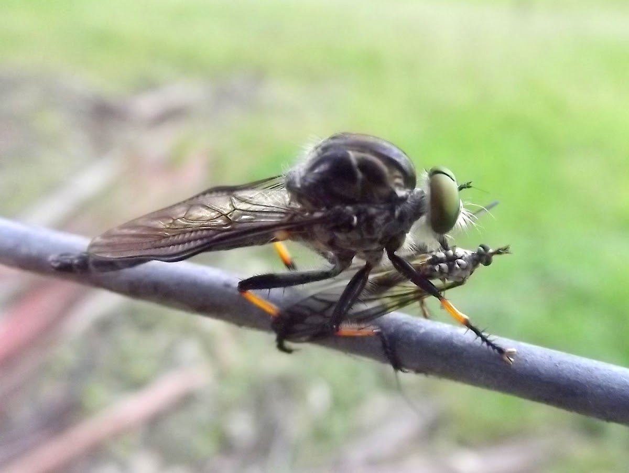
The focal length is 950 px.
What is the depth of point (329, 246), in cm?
4.8
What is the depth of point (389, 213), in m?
0.05
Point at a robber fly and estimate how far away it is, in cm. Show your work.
Pixel: (303, 211)
Endpoints: (51, 261), (457, 199)
Size in the image = sqrt((457 - 51)^2 + (261 - 199)^2) = 411 px
Real size: about 2.0 cm
Distance from the camera = focal length * real size / size in the image = 950 * 2.0 / 411 = 4.6 cm
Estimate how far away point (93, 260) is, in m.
0.04
